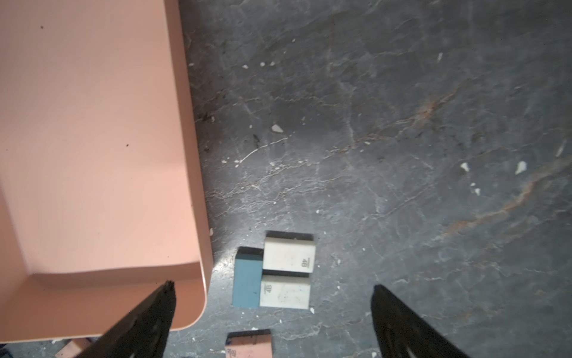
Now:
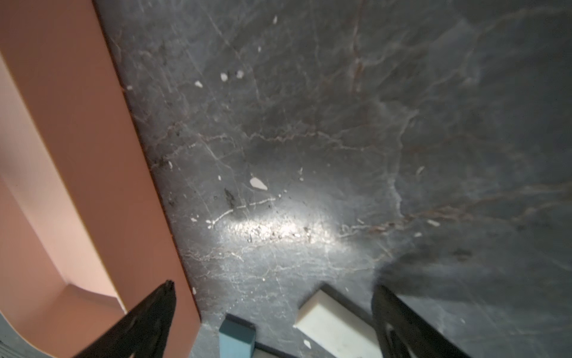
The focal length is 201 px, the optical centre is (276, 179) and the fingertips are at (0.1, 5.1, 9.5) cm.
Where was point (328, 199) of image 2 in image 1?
[317, 135]
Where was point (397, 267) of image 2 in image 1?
[354, 173]
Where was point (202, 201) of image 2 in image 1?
[234, 145]
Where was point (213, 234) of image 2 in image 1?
[239, 172]
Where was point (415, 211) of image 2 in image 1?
[359, 137]
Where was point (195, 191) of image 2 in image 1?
[230, 137]
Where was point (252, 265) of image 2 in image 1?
[267, 192]
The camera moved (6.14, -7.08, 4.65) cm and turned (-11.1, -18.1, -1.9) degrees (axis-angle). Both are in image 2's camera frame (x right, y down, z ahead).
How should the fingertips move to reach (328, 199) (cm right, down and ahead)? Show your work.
Same point in image 1: (317, 135)
Lens distortion: small
Without the rotation = (317, 135) rotated by (11.1, 18.1, 1.9) degrees = (399, 85)
Shift in y = 85 - 199 = -114 px
Pixels from centre = 85 - 179 = -94 px
Depth = (focal length * move down - pixels from centre * move ahead) / shift = (201 * (-7.08) - (-94) * 4.65) / (-114) = (-1423.08 - (-437.1)) / (-114) = -985.98 / (-114) = 8.6 cm
Right of the camera = (x - centre x) * depth / focal length = (328 - 276) * 8.6 / 201 = 2.2 cm
Down from the camera = (y - centre y) * depth / focal length = (199 - 179) * 8.6 / 201 = 0.9 cm
Offset = (right, down, depth) - fingertips = (2.2, 0.9, 8.6) - (0.1, 5.1, 9.5) = (2.1, -4.2, -0.9) cm
Would the fingertips close on that exact spot? no
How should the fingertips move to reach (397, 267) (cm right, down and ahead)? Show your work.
Same point in image 1: (354, 173)
Lens distortion: small
Without the rotation = (354, 173) rotated by (11.1, 18.1, 1.9) degrees = (445, 132)
Shift in y = 132 - 267 = -135 px
Pixels from centre = 132 - 179 = -47 px
Depth = (focal length * move down - pixels from centre * move ahead) / shift = (201 * (-7.08) - (-47) * 4.65) / (-135) = (-1423.08 - (-218.55)) / (-135) = -1204.53 / (-135) = 8.9 cm
Right of the camera ~ 5.4 cm
Down from the camera ~ 3.7 cm
Offset = (right, down, depth) - fingertips = (5.4, 3.7, 8.9) - (0.1, 5.1, 9.5) = (5.3, -1.4, -0.6) cm
Would the fingertips close on that exact spot? no
